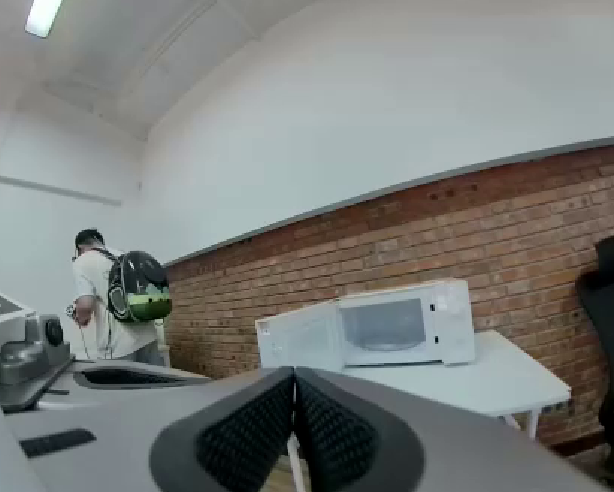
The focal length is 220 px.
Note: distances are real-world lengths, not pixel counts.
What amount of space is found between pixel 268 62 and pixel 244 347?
6.785 ft

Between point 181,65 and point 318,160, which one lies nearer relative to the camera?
point 318,160

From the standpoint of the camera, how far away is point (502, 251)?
82.3cm

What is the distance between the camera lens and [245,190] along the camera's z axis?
4.417 feet

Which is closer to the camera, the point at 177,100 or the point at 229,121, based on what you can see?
the point at 229,121

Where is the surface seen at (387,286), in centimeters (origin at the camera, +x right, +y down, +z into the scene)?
(38.7, 19.0, 104.6)

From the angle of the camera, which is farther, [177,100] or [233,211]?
[177,100]

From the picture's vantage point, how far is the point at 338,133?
3.582ft

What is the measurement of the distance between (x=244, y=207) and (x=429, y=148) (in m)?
1.035

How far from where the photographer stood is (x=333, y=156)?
1095 mm

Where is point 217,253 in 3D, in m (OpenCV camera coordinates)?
(-0.674, 0.054, 1.622)

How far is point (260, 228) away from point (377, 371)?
36.56 inches

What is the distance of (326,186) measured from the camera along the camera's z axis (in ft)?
3.605

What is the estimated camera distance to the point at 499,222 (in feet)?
2.756

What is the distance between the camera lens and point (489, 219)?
86.3 centimetres

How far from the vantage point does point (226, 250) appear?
1.578 meters

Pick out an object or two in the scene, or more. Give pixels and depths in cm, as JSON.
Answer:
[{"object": "microwave", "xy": [386, 325], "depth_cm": 95.5}]

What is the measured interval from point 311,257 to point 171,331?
1.658 metres
